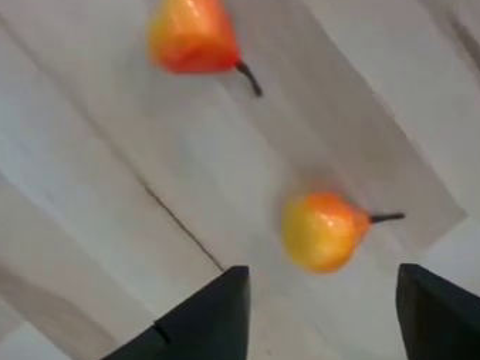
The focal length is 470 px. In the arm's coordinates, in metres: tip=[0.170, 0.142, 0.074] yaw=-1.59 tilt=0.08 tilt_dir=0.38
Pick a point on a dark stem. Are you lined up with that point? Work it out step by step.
Dark stem: pixel (243, 69)
Where the gripper would land: (325, 208)
Gap right in the image: about -0.031 m
Gap up in the image: about 0.050 m
Image right, in the arm's axes = (cos(yaw), sin(yaw)) = (cos(-1.59), sin(-1.59)) = (-0.019, -1.000)
Image up, in the arm's axes = (-sin(yaw), cos(yaw)) = (1.000, -0.019)
Move = gap right * image right + gap up * image up = -0.031 * (-0.019, -1.000) + 0.050 * (1.000, -0.019) = (0.051, 0.030) m
New position = tip + move = (0.170, 0.142) + (0.051, 0.030) = (0.221, 0.172) m
Length of the move = sqrt(0.051^2 + 0.030^2) = 0.059 m
Lined up (within 0.02 m)? 0.059 >= 0.02, so no
